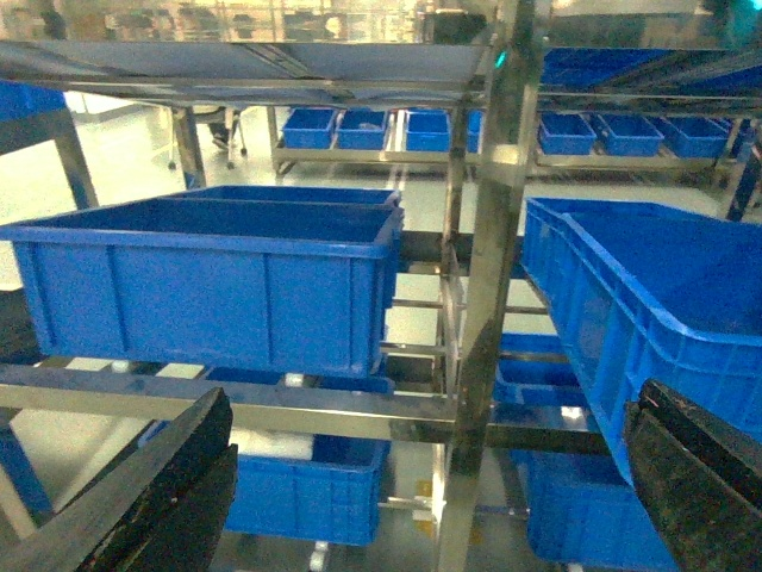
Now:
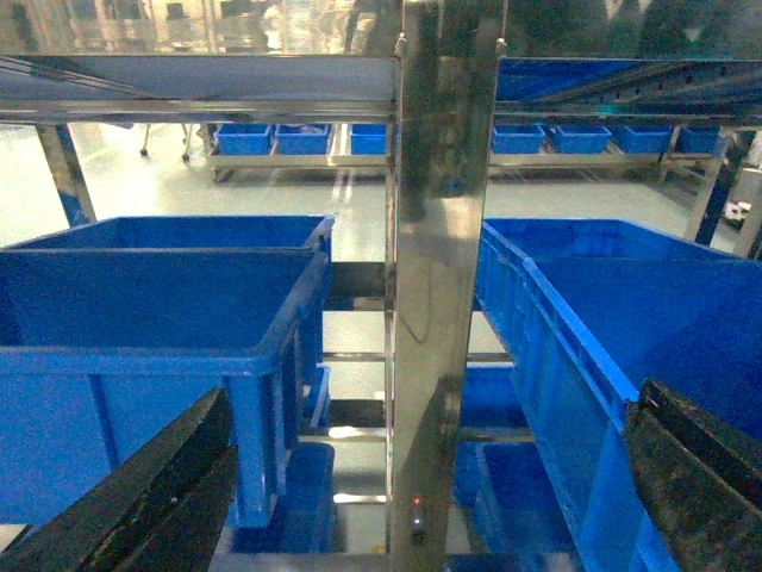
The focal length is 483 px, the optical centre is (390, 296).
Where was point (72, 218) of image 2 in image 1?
[188, 186]
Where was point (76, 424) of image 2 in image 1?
[246, 292]
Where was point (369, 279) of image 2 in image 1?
[427, 246]
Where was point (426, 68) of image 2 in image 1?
[507, 46]
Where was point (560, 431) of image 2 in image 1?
[583, 335]
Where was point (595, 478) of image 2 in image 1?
[605, 348]
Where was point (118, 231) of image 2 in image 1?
[222, 196]
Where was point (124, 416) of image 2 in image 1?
[277, 288]
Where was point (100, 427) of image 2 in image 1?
[263, 293]
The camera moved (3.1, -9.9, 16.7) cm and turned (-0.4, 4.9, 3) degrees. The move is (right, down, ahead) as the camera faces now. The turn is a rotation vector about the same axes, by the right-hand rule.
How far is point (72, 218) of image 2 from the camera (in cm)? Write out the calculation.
In image 1: (188, 186)
Lens distortion: small
Without the rotation = (188, 186) rotated by (0.4, -4.9, -3) degrees = (131, 190)
Parallax in x = 131 − 72 = 59 px
Pixels from centre = 131 − 390 = -259 px
Depth = (focal length × move right − pixels from centre × move ahead) / parallax = (483 × 3.1 − (-259) × 16.7) / 59 = (1497.3 − (-4325.3)) / 59 = 5822.6 / 59 = 98.7 cm
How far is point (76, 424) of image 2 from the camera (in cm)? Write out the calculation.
In image 1: (246, 292)
Lens distortion: small
Without the rotation = (246, 292) rotated by (0.4, -4.9, -3) degrees = (200, 297)
Parallax in y = 297 − 424 = -127 px
Pixels from centre = 297 − 296 = 1 px
Depth = (focal length × move down − pixels from centre × move ahead) / parallax = (483 × (-9.9) − 1 × 16.7) / (-127) = (-4781.7 − 16.7) / (-127) = -4798.4 / (-127) = 37.8 cm
